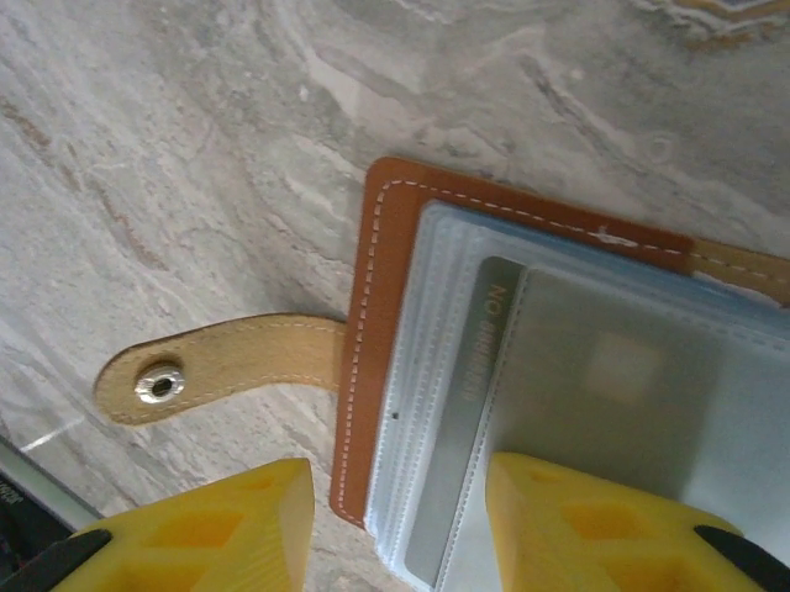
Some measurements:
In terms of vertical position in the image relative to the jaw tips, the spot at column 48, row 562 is further down.
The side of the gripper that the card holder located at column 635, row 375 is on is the right.
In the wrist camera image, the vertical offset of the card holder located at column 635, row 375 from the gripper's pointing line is 1.1 inches up.
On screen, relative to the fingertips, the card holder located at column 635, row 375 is higher.
